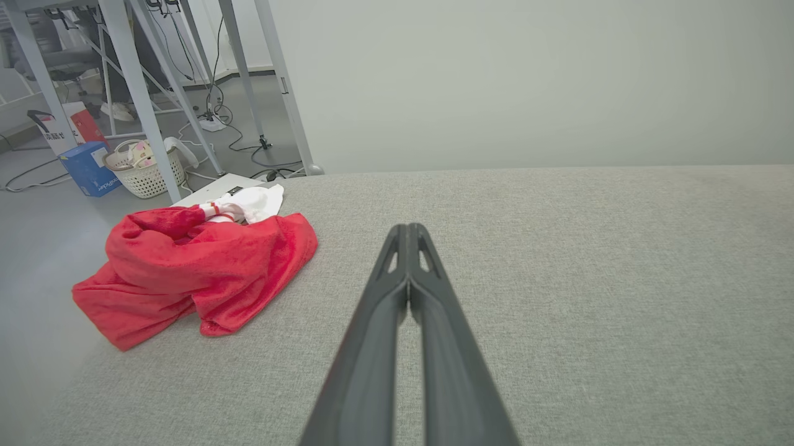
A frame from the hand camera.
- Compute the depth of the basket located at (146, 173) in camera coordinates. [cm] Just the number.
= 104.0
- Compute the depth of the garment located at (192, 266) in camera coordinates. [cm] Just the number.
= 21.0
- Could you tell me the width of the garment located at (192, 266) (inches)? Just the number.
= 4.8
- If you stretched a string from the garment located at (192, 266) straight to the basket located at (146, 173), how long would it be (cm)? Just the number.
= 112.4
